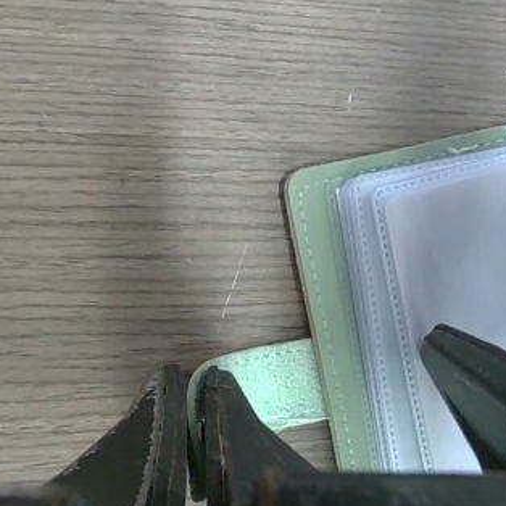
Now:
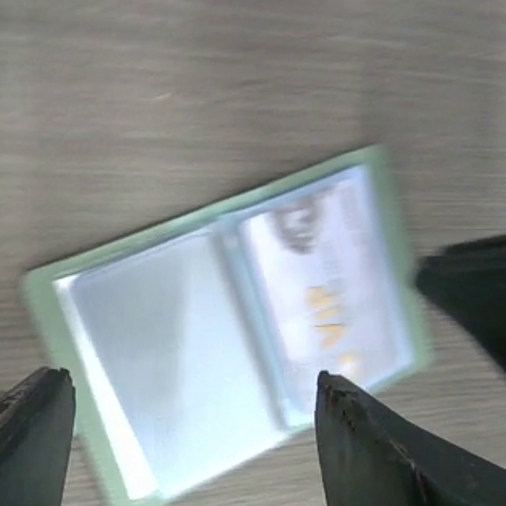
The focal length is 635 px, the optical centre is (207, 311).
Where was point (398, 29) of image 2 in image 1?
out of view
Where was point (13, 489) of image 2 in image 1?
on the gripper
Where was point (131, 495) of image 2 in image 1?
hidden
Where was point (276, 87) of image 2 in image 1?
out of view
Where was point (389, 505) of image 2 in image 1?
on the gripper
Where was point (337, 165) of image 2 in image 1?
out of view
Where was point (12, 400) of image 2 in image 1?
on the gripper
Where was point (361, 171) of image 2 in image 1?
out of view
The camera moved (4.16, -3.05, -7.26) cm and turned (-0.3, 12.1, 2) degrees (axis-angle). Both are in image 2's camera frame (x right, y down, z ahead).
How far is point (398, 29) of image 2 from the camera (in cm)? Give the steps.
Match in image 1: out of view, so can't triangulate
Depth by eye ≈ 26.8 cm
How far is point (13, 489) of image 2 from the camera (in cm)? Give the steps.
Match in image 1: it moves with the camera, so can't triangulate
Depth by eye ≈ 10.1 cm
